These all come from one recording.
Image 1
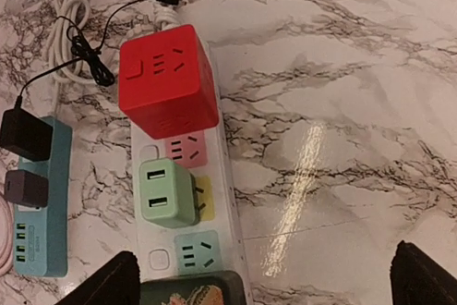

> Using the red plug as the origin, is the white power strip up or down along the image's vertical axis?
down
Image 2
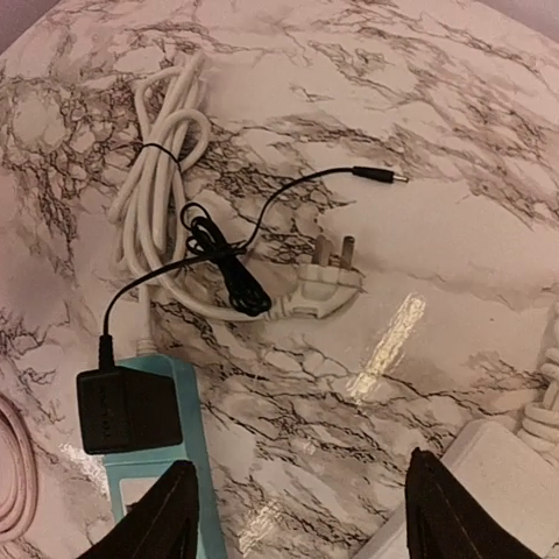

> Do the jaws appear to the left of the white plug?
yes
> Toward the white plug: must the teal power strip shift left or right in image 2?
right
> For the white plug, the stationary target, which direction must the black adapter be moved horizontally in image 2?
right
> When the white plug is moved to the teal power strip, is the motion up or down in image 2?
down
